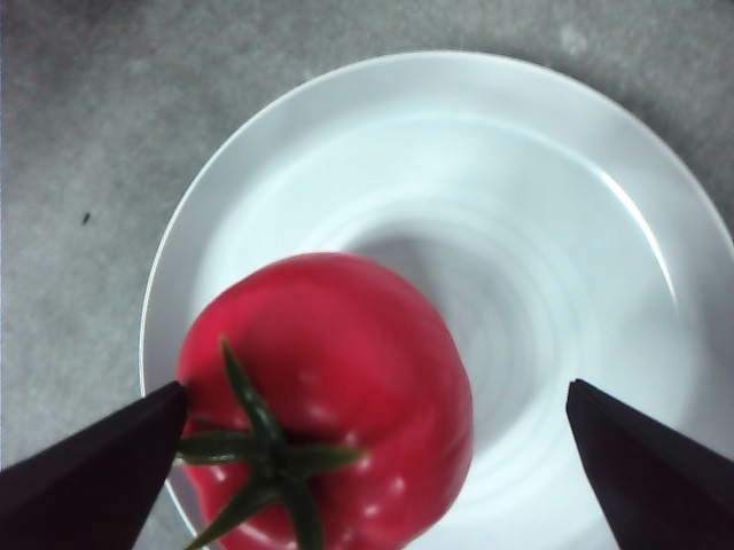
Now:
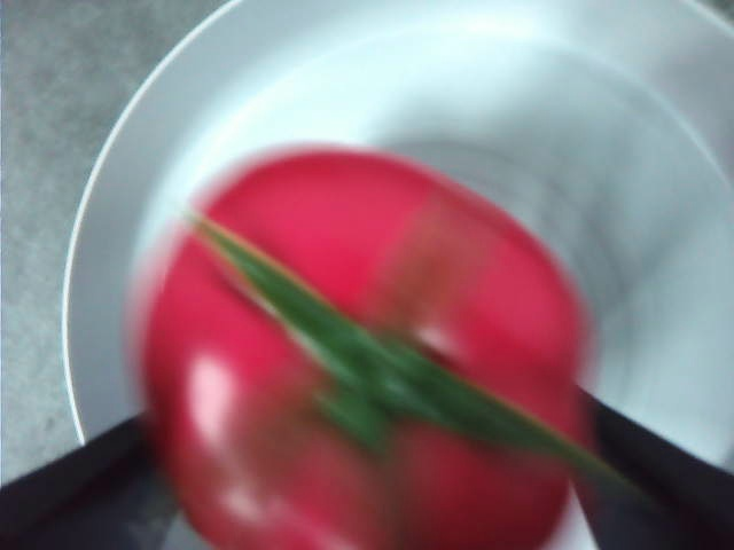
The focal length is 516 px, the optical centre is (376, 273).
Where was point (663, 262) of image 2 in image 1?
[603, 294]
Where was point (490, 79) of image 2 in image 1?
[472, 153]
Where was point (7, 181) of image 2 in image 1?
[98, 218]
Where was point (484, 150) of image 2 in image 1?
[468, 205]
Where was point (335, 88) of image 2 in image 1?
[357, 156]
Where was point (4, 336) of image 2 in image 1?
[83, 340]
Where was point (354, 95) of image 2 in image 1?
[372, 162]
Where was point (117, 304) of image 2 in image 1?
[182, 314]
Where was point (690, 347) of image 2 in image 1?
[625, 361]
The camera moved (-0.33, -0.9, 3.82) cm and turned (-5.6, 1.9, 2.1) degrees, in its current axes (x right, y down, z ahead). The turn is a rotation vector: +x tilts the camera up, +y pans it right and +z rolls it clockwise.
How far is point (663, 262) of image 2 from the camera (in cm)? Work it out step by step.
In image 1: (603, 294)
Lens distortion: small
Corrected for the turn = (603, 294) rotated by (5.6, -1.9, -2.1) degrees = (583, 236)
Disparity in x = 583 - 663 = -80 px
Pixels from centre = 583 - 376 = 207 px
Depth = (focal length * move right - pixels from centre * move ahead) / disparity = (516 * (-0.33) - 207 * 3.82) / (-80) = (-170.28 - 790.74) / (-80) = -961.02 / (-80) = 12.0 cm
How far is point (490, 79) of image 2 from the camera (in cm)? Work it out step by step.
In image 1: (472, 153)
Lens distortion: small
Corrected for the turn = (472, 153) rotated by (5.6, -1.9, -2.1) degrees = (451, 96)
Disparity in x = 451 - 490 = -39 px
Pixels from centre = 451 - 376 = 75 px
Depth = (focal length * move right - pixels from centre * move ahead) / disparity = (516 * (-0.33) - 75 * 3.82) / (-39) = (-170.28 - 286.5) / (-39) = -456.78 / (-39) = 11.7 cm
